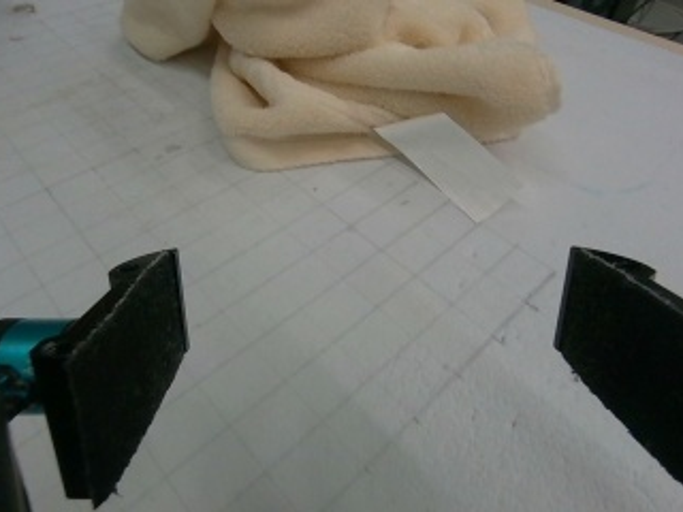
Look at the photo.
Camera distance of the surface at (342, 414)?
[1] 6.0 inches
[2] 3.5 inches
1
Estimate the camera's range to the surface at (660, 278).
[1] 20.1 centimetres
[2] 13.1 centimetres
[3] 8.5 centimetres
1
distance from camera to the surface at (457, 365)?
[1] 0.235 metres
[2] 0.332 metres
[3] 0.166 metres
3
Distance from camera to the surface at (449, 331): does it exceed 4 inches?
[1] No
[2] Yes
2
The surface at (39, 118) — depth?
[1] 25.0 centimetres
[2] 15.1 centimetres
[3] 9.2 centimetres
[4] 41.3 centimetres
1
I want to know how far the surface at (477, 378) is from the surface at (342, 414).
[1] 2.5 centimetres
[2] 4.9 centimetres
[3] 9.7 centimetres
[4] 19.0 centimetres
2
